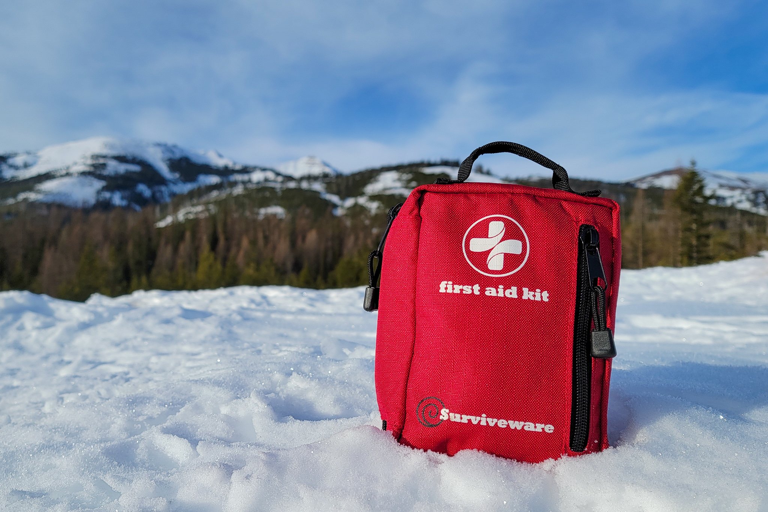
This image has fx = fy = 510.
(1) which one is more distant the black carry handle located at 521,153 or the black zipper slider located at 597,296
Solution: black carry handle
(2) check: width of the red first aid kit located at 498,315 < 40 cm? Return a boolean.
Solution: true
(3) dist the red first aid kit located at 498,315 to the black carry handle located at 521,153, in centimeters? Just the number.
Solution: 12.1
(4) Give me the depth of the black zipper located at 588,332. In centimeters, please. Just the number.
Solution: 30.7
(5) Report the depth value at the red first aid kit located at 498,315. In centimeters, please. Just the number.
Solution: 30.4
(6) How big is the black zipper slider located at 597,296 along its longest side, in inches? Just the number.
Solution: 3.1
